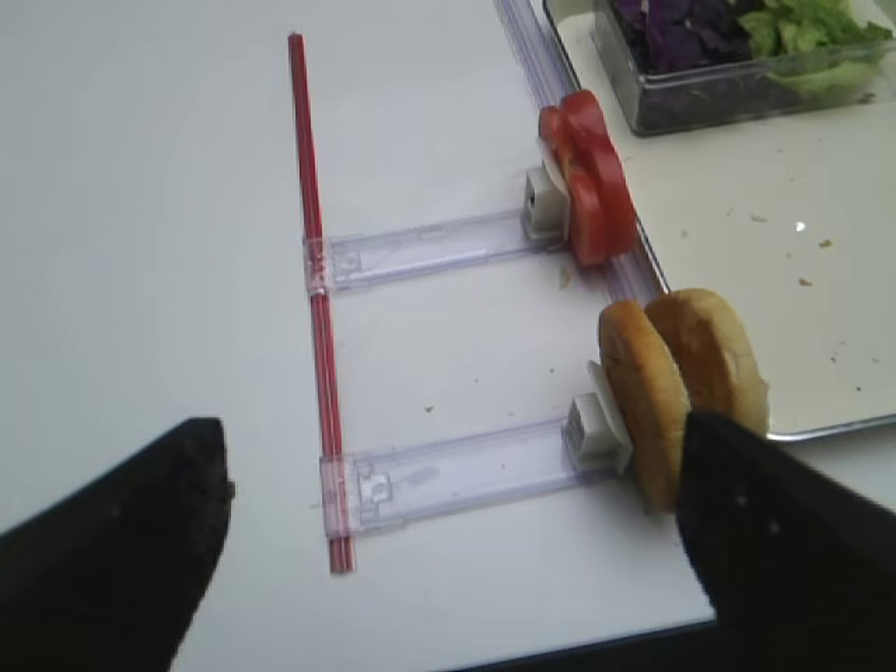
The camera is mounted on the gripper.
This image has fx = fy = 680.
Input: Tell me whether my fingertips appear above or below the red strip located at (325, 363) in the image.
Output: below
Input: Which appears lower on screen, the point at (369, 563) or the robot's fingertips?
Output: the point at (369, 563)
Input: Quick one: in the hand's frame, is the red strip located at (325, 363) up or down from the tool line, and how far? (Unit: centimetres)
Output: down by 9.6 centimetres
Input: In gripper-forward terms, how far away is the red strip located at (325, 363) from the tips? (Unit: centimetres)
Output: about 23.3 centimetres
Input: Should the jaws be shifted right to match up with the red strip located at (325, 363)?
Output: no
